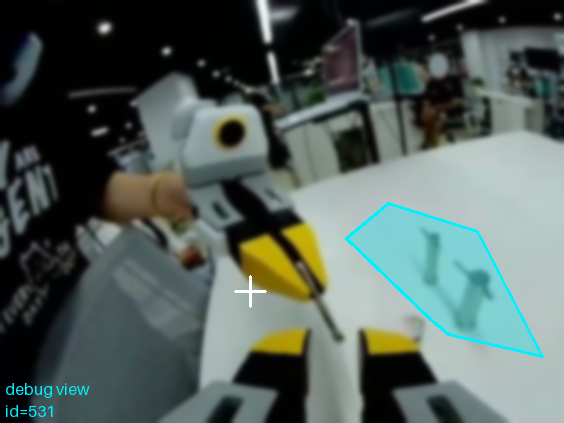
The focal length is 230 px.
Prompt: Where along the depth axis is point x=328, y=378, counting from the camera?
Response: About 16.3 cm.

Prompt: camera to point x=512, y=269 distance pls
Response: About 15.9 cm.

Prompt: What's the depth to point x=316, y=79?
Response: About 464.1 cm.

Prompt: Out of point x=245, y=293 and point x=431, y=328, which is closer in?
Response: Point x=431, y=328.

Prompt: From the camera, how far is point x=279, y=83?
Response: About 478.4 cm.

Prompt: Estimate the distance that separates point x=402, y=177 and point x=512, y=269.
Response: About 32.8 cm.

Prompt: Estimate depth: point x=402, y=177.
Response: About 45.5 cm.

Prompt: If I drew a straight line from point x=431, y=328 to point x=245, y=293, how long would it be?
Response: About 24.1 cm.

